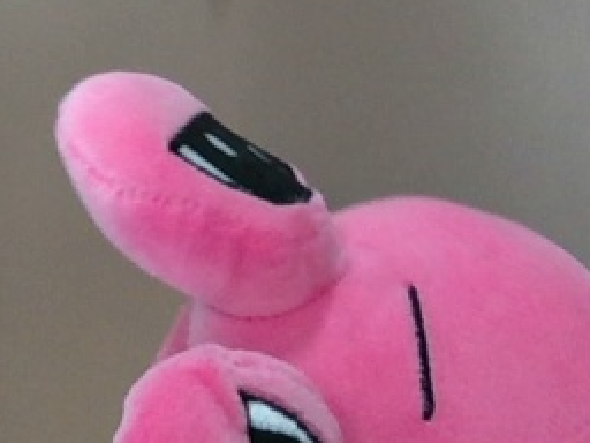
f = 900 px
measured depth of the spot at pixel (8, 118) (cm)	57.1
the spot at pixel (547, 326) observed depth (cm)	18.5
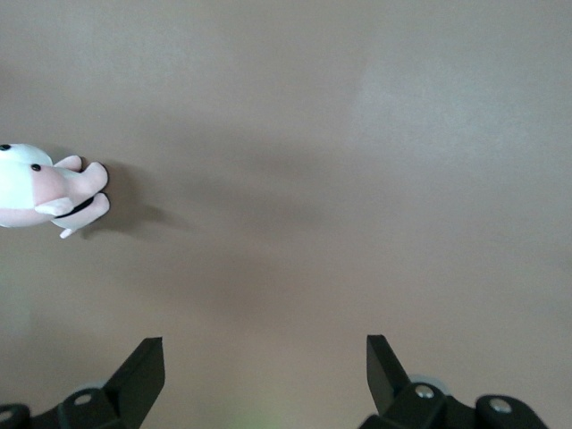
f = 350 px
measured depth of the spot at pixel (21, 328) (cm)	71.6
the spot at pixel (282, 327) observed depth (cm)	58.6
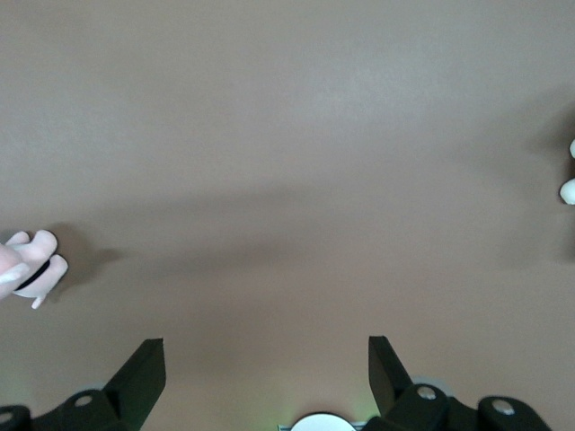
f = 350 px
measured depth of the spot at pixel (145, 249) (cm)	64.1
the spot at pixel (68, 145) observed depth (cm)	60.7
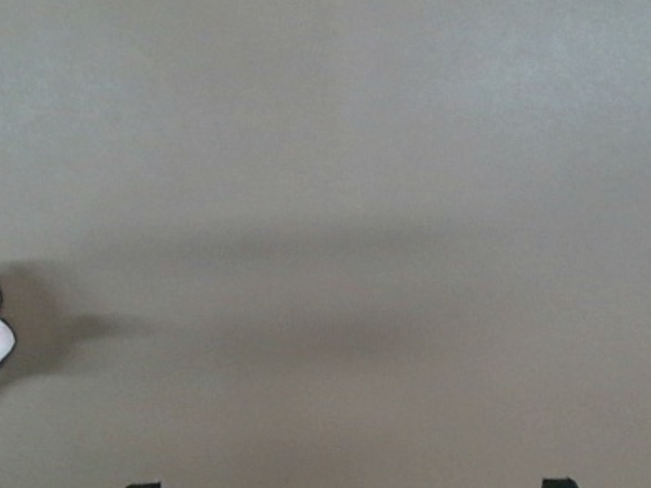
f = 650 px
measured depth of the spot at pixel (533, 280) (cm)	58.6
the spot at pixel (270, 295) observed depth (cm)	64.2
